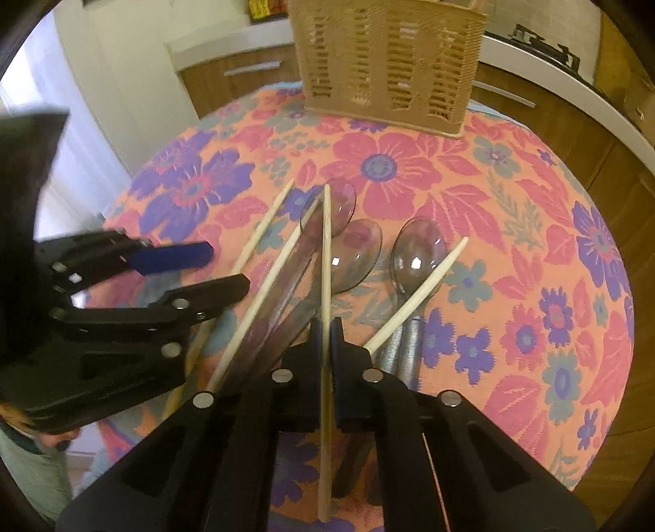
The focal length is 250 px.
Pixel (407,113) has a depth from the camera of 0.21 metres.
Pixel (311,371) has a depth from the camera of 0.09 metres.
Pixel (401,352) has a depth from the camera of 0.13 metres.
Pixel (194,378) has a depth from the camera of 0.13 metres.
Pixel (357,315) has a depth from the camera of 0.14 metres.
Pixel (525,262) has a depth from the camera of 0.14 metres.
